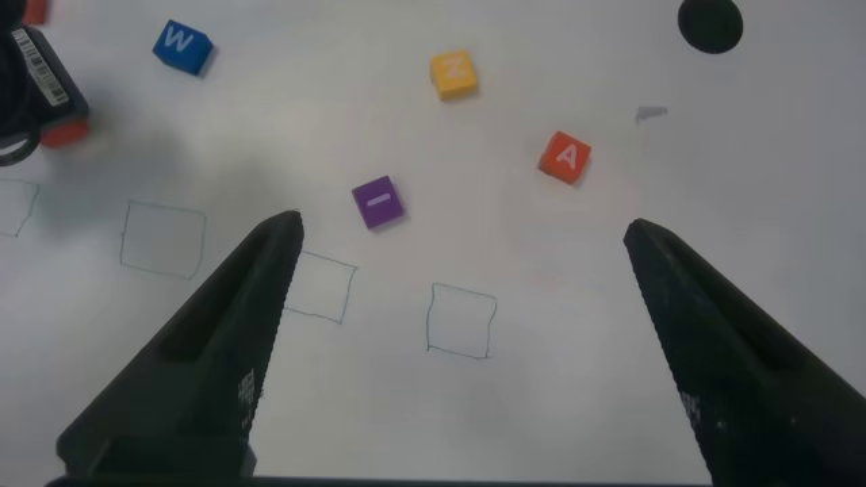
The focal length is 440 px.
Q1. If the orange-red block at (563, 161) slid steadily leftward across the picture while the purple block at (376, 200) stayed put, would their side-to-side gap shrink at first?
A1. Yes

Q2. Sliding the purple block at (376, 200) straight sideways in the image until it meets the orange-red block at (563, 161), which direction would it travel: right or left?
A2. Right

